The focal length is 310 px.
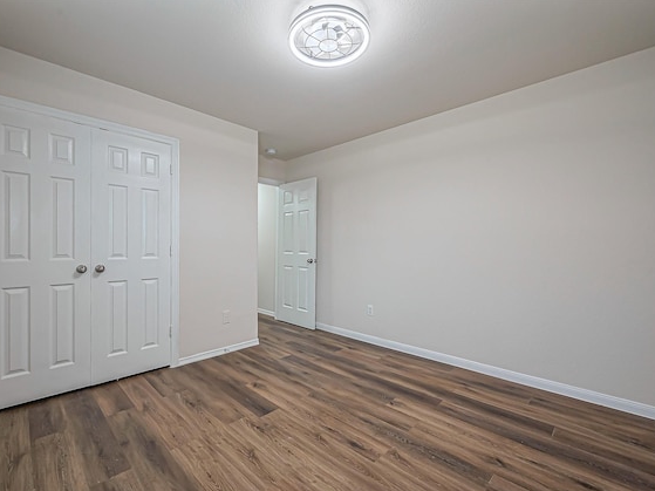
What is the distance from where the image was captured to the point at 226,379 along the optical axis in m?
2.71

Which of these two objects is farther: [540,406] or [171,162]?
[171,162]

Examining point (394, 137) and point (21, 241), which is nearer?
point (21, 241)

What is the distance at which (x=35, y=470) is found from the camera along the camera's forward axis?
1.56 metres

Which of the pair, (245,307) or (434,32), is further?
(245,307)

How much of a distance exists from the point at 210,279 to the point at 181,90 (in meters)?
1.80

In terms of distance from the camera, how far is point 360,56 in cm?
222

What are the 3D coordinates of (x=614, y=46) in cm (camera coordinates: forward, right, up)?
(220, 194, 135)

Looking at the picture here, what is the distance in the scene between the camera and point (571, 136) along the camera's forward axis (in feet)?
8.36

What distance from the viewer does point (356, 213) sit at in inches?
158

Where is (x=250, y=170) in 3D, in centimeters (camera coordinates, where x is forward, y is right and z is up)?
(358, -90, 87)

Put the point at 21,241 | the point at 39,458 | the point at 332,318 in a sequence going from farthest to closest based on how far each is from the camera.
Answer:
1. the point at 332,318
2. the point at 21,241
3. the point at 39,458

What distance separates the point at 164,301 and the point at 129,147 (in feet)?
4.67

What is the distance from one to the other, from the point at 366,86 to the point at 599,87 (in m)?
1.74

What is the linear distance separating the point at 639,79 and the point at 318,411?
3272 millimetres

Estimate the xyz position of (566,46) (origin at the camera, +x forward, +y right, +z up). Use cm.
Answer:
(217, 161, 134)

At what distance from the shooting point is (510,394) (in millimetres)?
2563

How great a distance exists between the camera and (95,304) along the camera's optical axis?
2482 millimetres

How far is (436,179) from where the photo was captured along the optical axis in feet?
10.8

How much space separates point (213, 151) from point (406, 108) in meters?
2.01

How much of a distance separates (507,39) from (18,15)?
303 centimetres

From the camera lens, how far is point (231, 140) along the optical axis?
3.40m

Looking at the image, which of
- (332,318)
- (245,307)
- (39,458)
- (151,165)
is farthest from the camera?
(332,318)
